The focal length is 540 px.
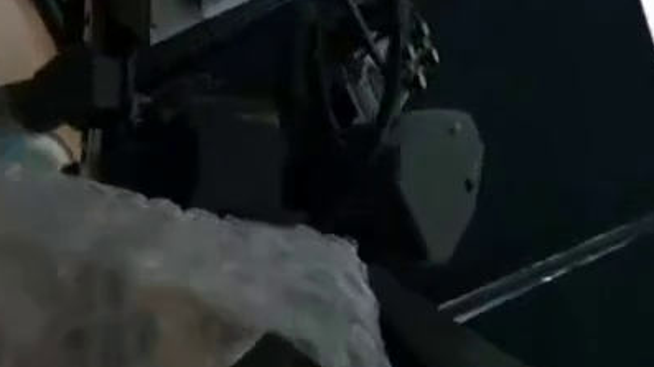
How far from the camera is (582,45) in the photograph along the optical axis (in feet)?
4.050

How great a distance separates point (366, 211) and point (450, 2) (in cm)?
108.5

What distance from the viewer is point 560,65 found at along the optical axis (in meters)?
1.238

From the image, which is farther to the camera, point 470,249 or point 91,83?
point 470,249

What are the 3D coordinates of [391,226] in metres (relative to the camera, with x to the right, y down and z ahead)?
(0.027, 0.018, 0.229)

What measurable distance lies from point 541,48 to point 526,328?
668 millimetres

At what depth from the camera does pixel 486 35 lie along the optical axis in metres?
1.219

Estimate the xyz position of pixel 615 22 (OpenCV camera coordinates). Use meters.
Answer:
(0.645, -0.362, 1.230)

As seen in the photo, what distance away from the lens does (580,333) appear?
1.337 m

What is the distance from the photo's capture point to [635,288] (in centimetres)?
133.7

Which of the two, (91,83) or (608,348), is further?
(608,348)

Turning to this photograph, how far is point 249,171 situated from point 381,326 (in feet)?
0.415

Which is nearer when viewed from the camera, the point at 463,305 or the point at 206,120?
the point at 206,120

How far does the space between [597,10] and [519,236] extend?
538mm

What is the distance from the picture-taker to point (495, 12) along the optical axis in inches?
47.73

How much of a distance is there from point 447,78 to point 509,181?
285 mm

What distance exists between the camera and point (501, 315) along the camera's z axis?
1319 mm

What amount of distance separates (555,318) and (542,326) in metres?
0.038

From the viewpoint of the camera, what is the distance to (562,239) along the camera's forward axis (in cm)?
130.2

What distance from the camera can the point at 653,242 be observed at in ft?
4.359

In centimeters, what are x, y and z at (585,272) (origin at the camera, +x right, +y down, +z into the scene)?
(62.9, 21.8, 132.6)
